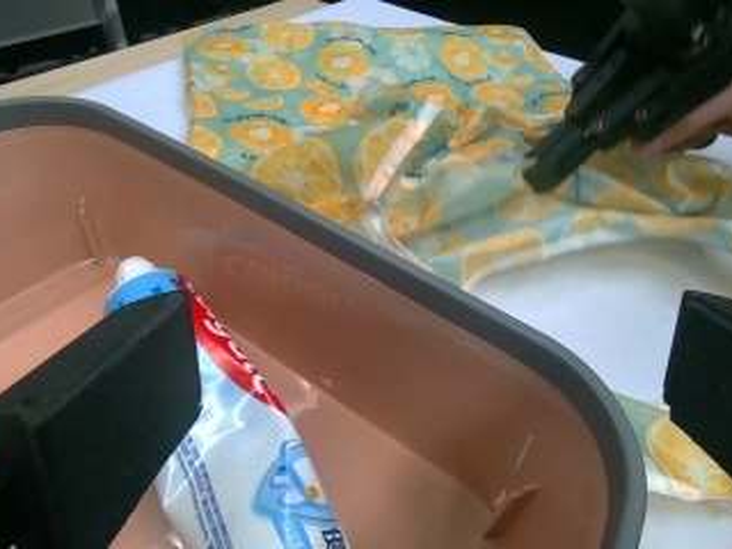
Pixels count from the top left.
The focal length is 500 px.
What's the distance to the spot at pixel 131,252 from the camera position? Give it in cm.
~25.8 cm

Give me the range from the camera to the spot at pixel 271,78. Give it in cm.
~44.4 cm

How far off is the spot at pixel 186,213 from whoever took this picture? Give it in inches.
~8.5 in

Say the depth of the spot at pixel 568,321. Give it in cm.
~26.8 cm

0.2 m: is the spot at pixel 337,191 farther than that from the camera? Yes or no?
Yes

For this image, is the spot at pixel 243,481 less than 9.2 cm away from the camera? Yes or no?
No

